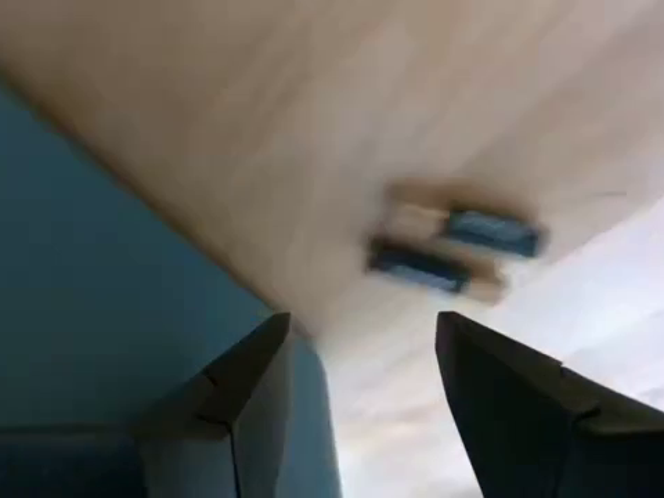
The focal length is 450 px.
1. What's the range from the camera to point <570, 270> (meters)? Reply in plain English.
Point <570, 270> appears at a camera distance of 0.137 meters.
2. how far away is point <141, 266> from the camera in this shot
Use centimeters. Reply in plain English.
From the lens, point <141, 266> is about 11.4 centimeters away.
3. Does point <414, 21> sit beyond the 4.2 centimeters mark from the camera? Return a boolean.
True
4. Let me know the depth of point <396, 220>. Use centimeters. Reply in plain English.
The distance between the lens and point <396, 220> is 12.8 centimeters.
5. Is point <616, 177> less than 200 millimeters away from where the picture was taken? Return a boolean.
True
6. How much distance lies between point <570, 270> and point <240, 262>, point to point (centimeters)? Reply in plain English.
Point <570, 270> and point <240, 262> sit about 10.2 centimeters from each other.
